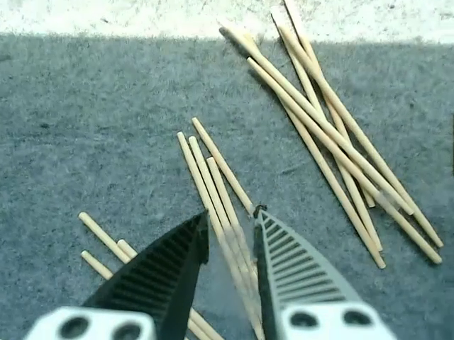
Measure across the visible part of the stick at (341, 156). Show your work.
Actual size ≈ 19.6 cm
Endpoints: (248, 58), (440, 262)
Size in pixels = √((440 - 248)² + (262 - 58)²) = 280 px
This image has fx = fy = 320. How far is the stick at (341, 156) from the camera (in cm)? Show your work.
Depth = focal length · actual size / size in pixels = 320 · 19.6 / 280 = 22.4 cm
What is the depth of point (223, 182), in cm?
23.1
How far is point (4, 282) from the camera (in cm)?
22.7
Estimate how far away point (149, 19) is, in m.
0.250
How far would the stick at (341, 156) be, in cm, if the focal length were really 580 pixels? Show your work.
Depth = focal length · actual size / size in pixels = 580 · 19.6 / 280 = 40.6 cm
